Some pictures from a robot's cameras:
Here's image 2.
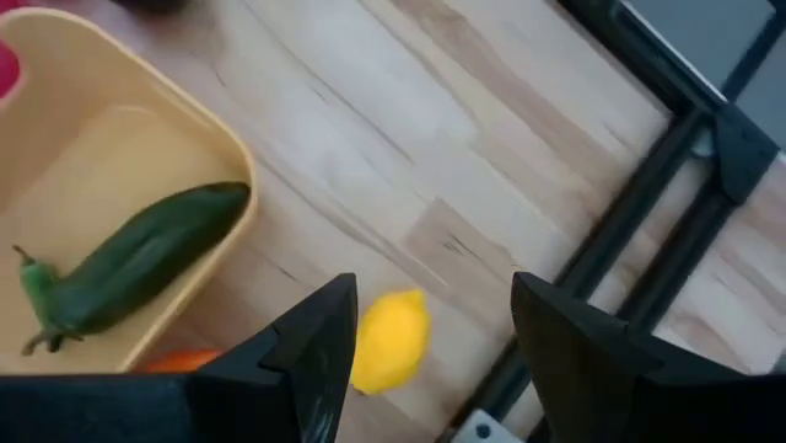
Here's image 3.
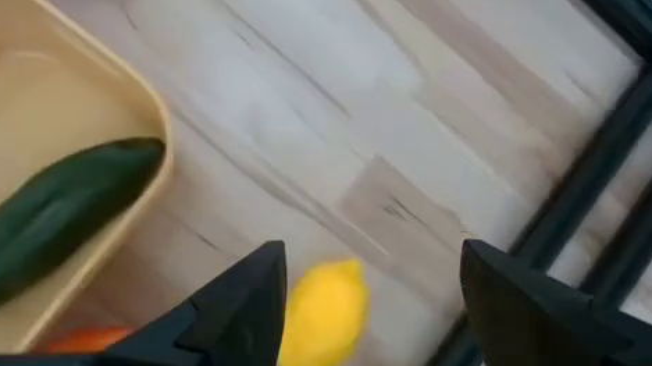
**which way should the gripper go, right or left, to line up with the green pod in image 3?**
left

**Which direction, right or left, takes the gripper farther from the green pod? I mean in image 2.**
right

